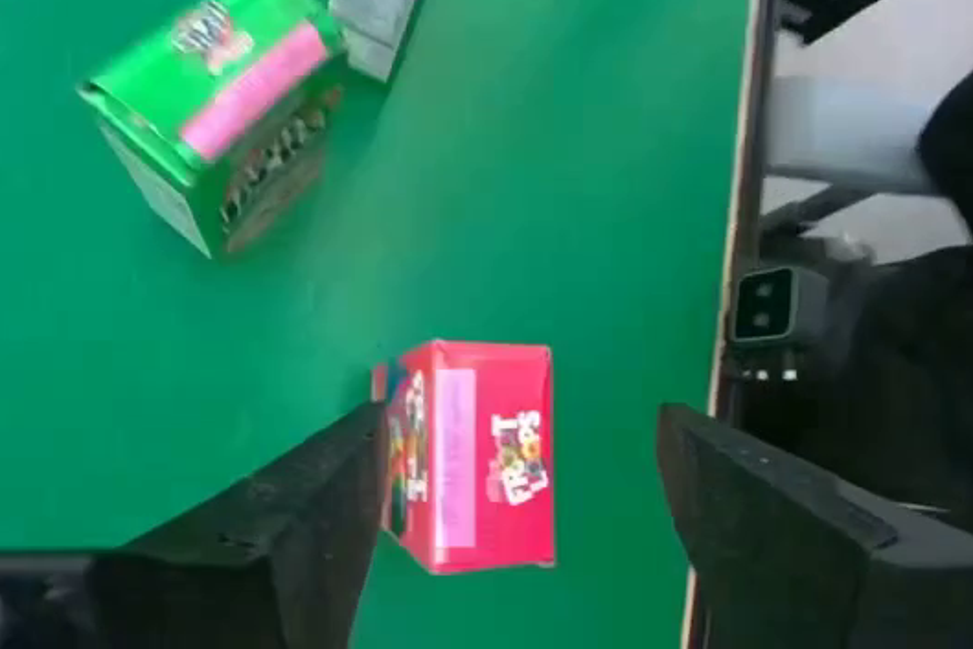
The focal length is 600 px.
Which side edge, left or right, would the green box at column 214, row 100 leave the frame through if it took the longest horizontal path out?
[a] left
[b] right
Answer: b
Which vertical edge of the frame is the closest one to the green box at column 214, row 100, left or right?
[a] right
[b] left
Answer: b
